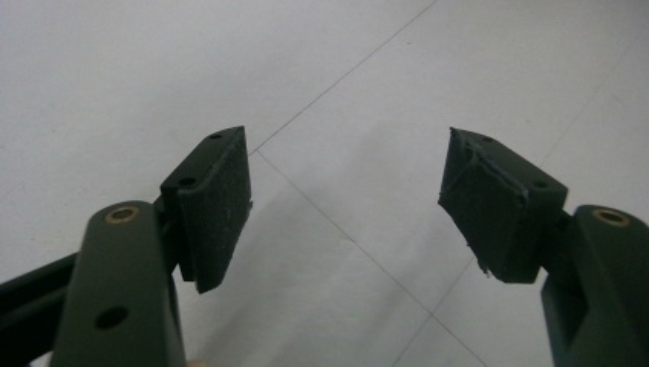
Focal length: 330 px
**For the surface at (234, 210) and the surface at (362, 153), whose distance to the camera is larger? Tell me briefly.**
The surface at (362, 153) is farther.

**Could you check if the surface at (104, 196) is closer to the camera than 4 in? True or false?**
False

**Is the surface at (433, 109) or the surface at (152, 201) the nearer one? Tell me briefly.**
Going with the surface at (152, 201).

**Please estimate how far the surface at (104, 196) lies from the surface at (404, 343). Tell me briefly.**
About 5.0 in.

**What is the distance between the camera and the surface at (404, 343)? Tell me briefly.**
Close to 4.7 in.

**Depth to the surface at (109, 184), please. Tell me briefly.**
Looks like 5.2 in.

